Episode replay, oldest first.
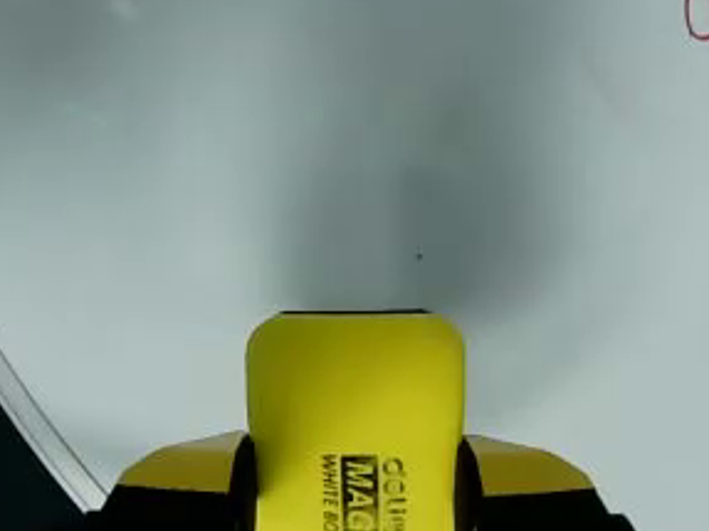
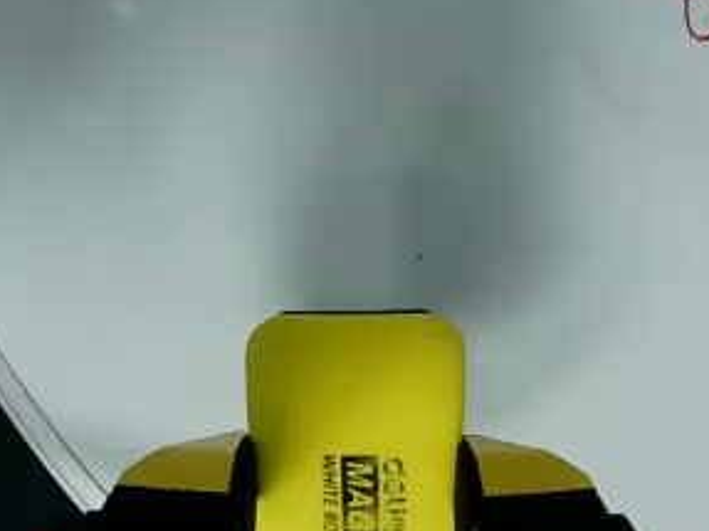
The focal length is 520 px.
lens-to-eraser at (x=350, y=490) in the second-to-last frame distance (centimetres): 9.9
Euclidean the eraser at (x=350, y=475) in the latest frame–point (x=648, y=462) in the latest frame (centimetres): 15.4
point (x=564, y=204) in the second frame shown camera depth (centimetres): 18.6
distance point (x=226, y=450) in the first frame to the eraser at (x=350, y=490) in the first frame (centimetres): 2.6
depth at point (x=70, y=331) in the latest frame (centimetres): 18.7
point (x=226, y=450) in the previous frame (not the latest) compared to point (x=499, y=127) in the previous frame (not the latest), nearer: point (x=226, y=450) in the previous frame (not the latest)
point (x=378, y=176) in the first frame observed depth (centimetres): 18.7
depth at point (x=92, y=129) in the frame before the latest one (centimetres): 18.8
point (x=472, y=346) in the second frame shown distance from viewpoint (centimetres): 18.6
